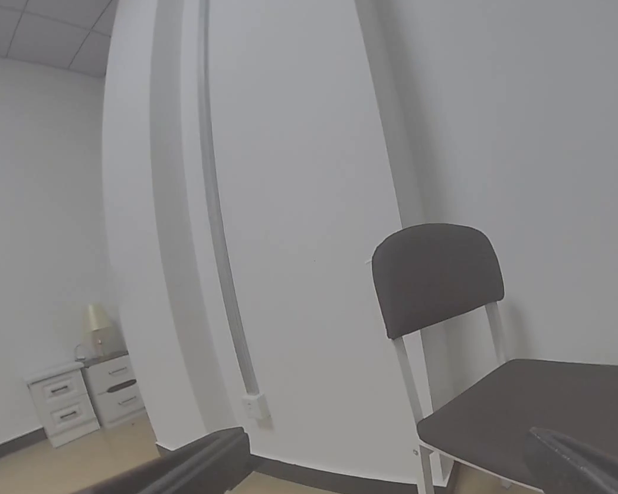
Is the point at <130, 214> nearer the camera than the point at <306, 208>, or is it the reverse?
the point at <306, 208>
Depth to the point at <573, 113>, please.
64.3cm
What's the spatial distance between the point at <224, 281> and the point at <573, 113>?
122.7cm
How far back from the lens is the point at <558, 328>?
68.7cm
i need the depth for the point at <150, 189>
106.1cm
What is the distance between the camera and the point at <224, 281>?
103.2cm
